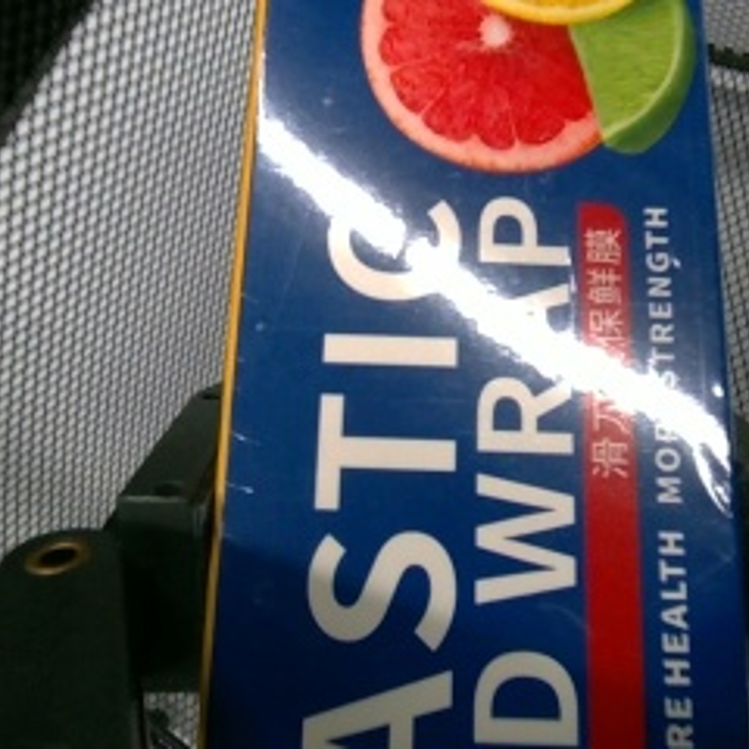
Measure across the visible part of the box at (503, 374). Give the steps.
Real size ≈ 5.6 cm
Opposite edges: (226, 374), (728, 374)
Size in the image = 728 − 226 = 502 px
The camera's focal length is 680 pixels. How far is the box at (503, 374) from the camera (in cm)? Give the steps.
Distance from the camera = focal length × real size / size in the image = 680 × 5.6 / 502 = 7.6 cm
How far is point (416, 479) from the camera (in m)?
0.073
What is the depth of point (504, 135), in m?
0.081
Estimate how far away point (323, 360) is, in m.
0.076
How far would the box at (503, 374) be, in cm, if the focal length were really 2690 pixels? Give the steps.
Distance from the camera = focal length × real size / size in the image = 2690 × 5.6 / 502 = 30.0 cm
